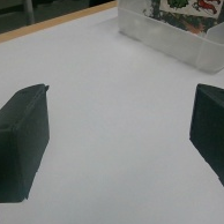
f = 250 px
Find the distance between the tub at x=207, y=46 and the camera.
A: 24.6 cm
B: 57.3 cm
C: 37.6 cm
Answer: C
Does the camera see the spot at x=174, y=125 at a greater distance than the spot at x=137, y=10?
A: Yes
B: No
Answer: B
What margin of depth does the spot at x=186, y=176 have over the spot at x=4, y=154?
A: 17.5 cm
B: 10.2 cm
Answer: A
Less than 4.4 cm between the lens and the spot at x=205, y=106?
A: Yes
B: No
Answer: B
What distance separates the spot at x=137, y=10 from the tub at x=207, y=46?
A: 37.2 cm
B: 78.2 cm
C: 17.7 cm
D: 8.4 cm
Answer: C
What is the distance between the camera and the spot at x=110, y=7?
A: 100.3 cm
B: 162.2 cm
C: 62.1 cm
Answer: C
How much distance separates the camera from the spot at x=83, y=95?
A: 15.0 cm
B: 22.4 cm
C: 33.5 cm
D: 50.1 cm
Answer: C
